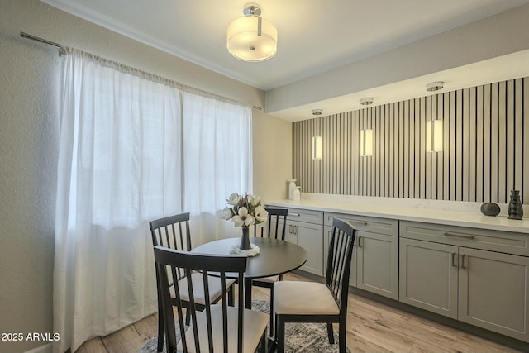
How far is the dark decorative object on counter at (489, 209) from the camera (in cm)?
225.2
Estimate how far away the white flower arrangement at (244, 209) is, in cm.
177.1
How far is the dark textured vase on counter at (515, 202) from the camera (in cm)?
209.2
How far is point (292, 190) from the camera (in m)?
3.811
